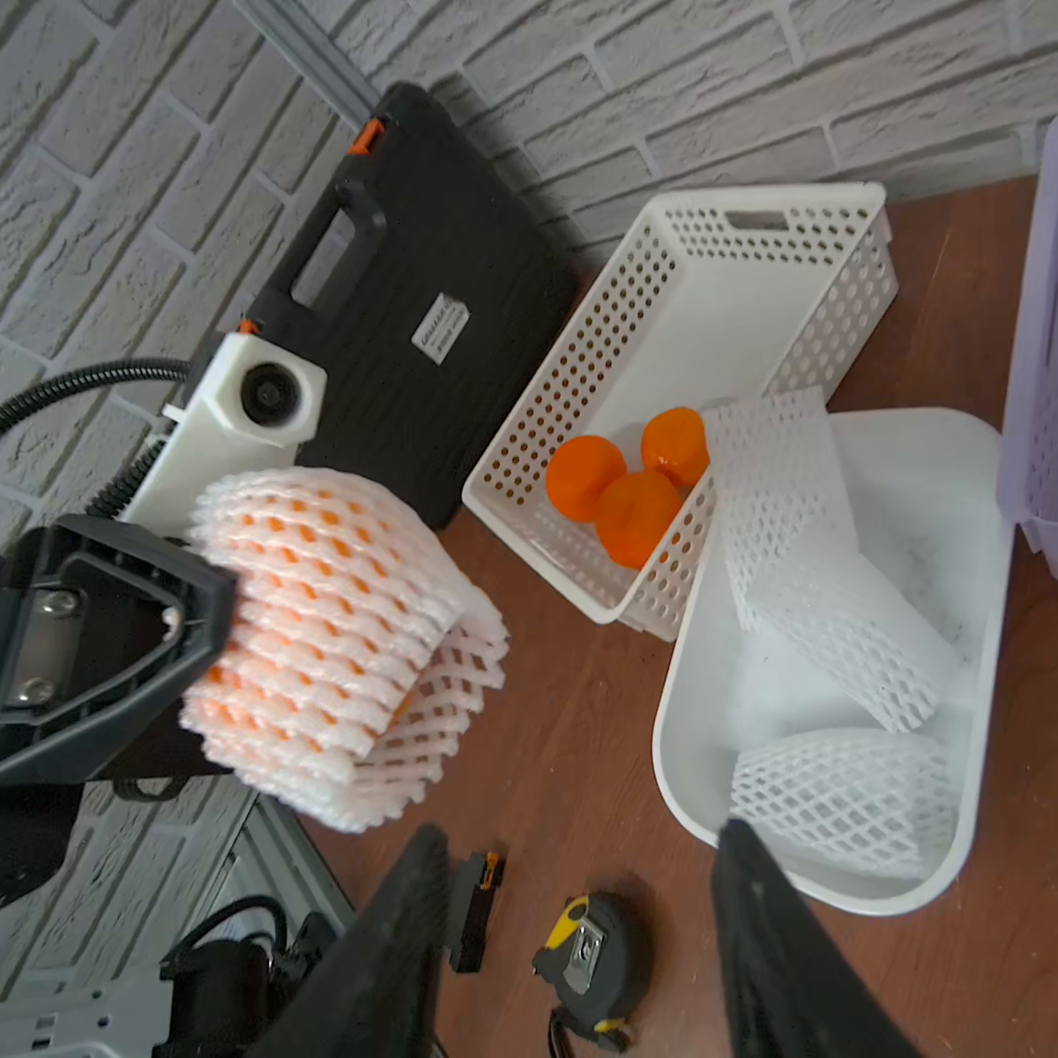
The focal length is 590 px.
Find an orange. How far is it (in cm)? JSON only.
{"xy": [587, 465], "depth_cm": 50.9}
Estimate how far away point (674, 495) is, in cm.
44.1
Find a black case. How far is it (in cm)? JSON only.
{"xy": [446, 233], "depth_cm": 62.8}
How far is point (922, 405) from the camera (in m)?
0.40
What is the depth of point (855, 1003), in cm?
6.0
